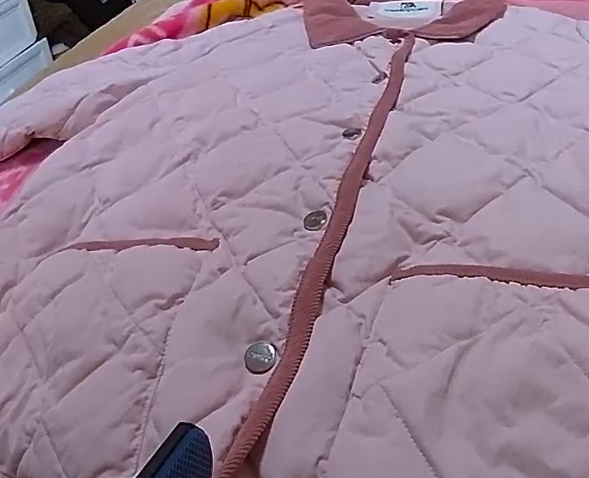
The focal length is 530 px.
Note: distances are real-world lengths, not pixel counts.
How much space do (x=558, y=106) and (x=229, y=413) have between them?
312mm

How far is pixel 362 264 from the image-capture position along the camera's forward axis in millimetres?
265

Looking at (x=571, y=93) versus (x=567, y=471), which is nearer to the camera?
(x=567, y=471)

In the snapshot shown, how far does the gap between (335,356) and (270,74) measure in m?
0.345

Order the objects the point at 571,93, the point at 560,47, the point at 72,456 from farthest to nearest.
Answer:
the point at 560,47 > the point at 571,93 > the point at 72,456

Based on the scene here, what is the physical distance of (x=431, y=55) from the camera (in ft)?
1.522

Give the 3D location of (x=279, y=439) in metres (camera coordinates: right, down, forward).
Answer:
(-0.008, 0.076, 0.191)

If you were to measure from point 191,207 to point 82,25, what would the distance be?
5.328ft

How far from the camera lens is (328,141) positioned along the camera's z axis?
0.368m

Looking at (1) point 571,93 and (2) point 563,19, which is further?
(2) point 563,19

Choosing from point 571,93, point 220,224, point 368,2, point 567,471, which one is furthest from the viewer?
point 368,2

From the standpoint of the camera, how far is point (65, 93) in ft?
1.777

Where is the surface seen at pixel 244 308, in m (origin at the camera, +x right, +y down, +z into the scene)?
(-0.025, 0.033, 0.251)

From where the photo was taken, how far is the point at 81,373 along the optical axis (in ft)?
0.774

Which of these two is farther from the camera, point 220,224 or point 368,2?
point 368,2

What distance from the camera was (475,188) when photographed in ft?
0.960

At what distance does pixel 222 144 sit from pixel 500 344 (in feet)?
0.873

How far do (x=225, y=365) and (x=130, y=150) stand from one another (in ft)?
0.838

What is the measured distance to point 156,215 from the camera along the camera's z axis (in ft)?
1.113

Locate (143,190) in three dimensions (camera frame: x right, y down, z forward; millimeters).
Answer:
(-111, -36, 369)

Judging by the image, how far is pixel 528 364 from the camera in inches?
7.44

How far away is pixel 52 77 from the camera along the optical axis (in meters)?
0.609

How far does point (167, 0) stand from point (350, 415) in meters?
1.088
